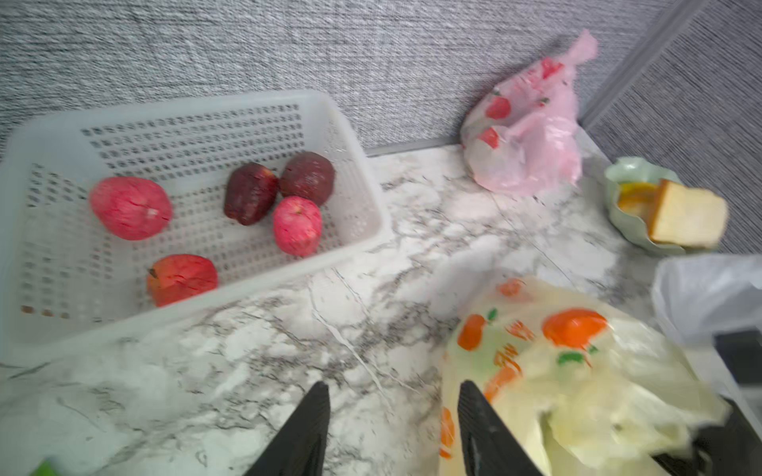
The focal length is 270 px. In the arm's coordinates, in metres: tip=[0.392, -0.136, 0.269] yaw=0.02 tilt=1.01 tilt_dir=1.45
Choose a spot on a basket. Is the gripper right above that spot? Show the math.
Basket: at (197, 105)
Where the gripper would land: (344, 403)
Offset right in the image: about -0.216 m
Offset up in the image: about 0.309 m
Image right, in the arm's axes = (cos(yaw), sin(yaw)) = (cos(0.02), sin(0.02)) = (1.000, 0.020)
Image up, in the arm's axes = (-sin(yaw), cos(yaw)) = (-0.020, 1.000)
Move = offset right * image right + offset up * image up = -0.216 * (1.000, 0.020) + 0.309 * (-0.020, 1.000) = (-0.222, 0.305) m
Target = tip + move = (0.392, -0.136) + (-0.222, 0.305) = (0.170, 0.169) m
Distance to move = sqrt((-0.222)^2 + 0.305^2) = 0.377 m
Lined up (within 0.02 m)? 0.377 >= 0.02, so no
